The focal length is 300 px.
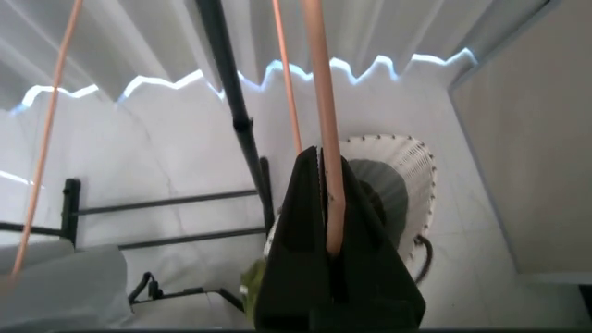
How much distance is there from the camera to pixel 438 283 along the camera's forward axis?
1045 millimetres

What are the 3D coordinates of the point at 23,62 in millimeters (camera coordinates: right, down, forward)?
(-950, -367, 1041)

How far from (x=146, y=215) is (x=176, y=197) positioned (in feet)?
0.40

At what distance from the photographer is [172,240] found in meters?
1.06

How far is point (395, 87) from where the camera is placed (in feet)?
4.20

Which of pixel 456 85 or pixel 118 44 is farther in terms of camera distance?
pixel 456 85

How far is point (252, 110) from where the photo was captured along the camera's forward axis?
48.33 inches

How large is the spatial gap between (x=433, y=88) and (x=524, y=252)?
71.8 cm

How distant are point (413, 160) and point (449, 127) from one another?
1.950ft

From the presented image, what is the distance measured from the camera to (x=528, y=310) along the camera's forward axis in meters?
1.03

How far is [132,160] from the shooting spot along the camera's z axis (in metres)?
1.15

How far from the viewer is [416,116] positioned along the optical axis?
1244mm

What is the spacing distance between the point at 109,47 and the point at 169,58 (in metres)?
0.20

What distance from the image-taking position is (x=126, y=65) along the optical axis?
1.12 meters

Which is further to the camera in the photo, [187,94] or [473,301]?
[187,94]

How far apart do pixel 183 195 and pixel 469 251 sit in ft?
3.53

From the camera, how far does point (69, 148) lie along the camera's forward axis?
115.5 centimetres

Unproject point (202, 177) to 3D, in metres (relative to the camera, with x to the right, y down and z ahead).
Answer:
(-0.347, 0.041, 1.141)

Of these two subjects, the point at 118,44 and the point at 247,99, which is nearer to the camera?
the point at 118,44

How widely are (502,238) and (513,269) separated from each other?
4.47 inches

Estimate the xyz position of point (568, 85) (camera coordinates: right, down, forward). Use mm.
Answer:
(787, -230, 836)
